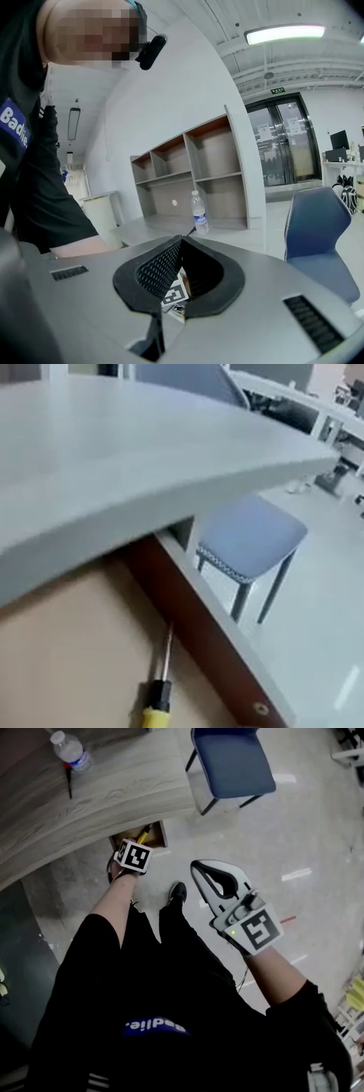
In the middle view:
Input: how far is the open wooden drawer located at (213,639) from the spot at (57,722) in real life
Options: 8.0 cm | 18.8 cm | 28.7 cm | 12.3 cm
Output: 12.3 cm
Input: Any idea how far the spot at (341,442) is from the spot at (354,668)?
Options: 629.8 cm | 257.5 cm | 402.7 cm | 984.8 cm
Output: 402.7 cm
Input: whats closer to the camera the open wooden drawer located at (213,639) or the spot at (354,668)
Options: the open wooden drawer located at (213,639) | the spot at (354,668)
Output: the open wooden drawer located at (213,639)
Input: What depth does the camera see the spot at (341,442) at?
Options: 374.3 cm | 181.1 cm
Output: 374.3 cm
